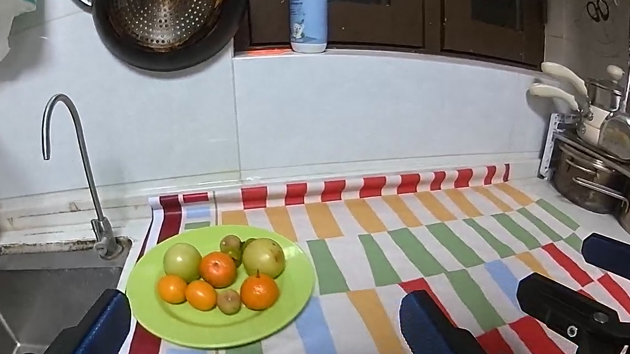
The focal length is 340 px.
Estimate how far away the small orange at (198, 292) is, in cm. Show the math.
True size ≈ 3.6 cm
Opposite edges: (189, 283), (213, 307)
Size in the image = √((213 - 189)² + (307 - 283)²) = 34 px
Distance from the camera = focal length × true size / size in the image = 340 × 3.6 / 34 = 36.0 cm
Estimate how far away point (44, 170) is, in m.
0.51
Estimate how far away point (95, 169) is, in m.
0.52
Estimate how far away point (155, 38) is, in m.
0.41
